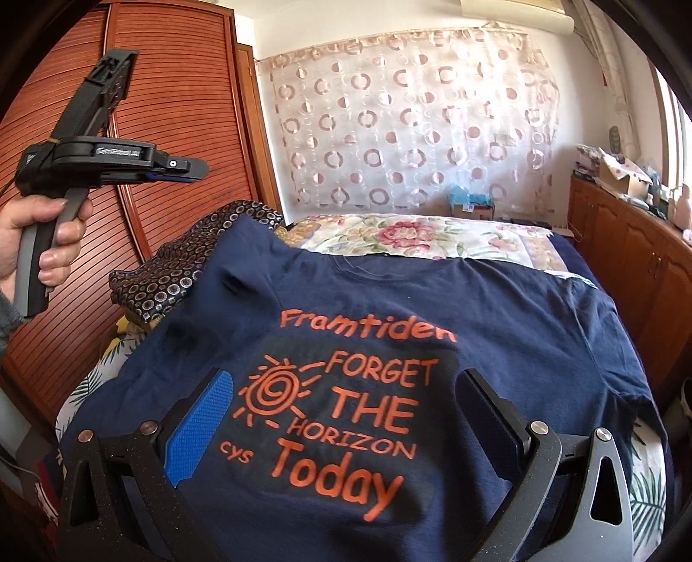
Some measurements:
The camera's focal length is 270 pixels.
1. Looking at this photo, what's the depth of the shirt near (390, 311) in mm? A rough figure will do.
288
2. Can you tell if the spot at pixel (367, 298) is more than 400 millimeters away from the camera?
no
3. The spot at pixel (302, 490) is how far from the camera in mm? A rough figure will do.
142
